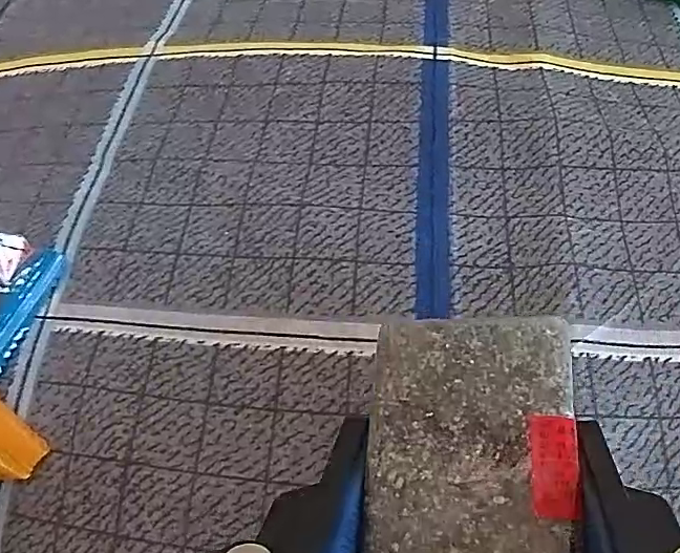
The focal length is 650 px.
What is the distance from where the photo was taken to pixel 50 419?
0.15 m

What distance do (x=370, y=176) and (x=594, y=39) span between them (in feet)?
0.35

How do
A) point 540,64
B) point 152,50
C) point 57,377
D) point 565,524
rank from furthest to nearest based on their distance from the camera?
point 152,50
point 540,64
point 57,377
point 565,524

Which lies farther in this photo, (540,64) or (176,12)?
(176,12)

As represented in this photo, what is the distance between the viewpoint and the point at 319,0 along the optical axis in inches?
9.30

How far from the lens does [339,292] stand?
159 mm

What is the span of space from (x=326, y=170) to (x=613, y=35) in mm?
124

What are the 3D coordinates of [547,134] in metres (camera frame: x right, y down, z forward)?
(0.061, -0.043, 0.183)

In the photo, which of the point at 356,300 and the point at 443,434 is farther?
the point at 356,300

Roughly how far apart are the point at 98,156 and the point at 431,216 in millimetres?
109

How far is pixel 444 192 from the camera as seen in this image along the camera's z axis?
0.17 meters

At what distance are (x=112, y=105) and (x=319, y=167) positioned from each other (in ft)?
0.27

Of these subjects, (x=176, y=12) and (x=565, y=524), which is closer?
(x=565, y=524)

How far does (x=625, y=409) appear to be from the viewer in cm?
13.3

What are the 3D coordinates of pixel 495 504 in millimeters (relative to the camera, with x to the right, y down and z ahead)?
(24, 36, 95)

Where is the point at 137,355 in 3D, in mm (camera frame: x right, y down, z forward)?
(-50, 19, 154)

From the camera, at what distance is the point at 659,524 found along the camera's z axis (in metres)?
0.08

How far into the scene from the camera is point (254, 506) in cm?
13.0

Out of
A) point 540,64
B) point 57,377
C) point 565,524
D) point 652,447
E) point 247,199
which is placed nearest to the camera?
point 565,524

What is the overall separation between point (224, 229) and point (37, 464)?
3.10 inches

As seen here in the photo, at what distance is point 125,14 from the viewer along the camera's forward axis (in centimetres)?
24.5

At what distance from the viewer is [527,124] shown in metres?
0.19

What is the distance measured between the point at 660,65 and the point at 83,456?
0.719ft
